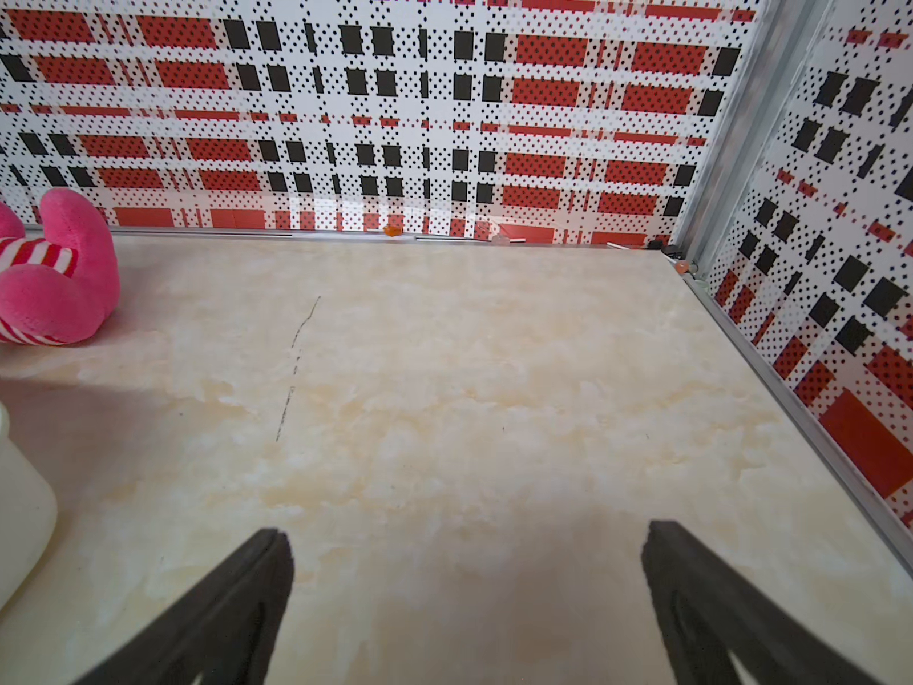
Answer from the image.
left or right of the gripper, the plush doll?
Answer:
Left
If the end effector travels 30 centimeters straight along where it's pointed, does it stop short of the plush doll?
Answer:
No
